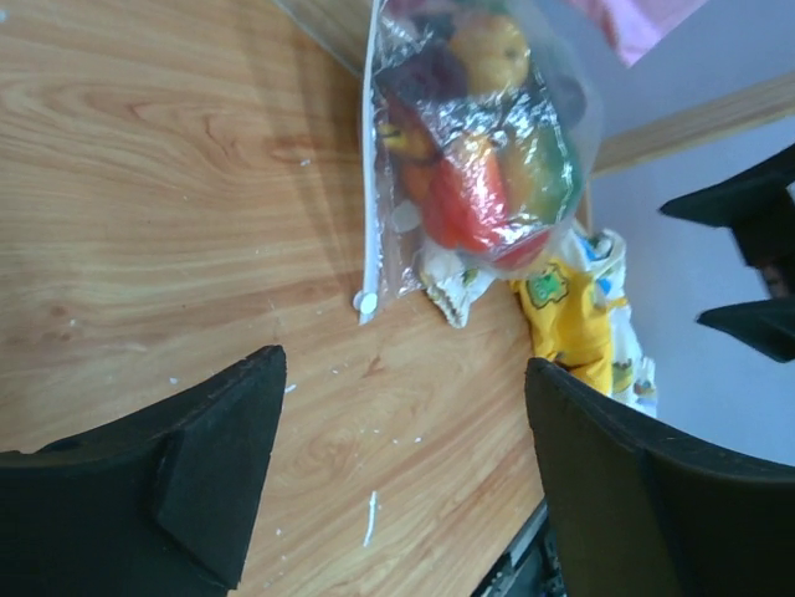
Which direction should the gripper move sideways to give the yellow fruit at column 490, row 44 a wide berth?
left
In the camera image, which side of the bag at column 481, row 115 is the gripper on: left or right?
left
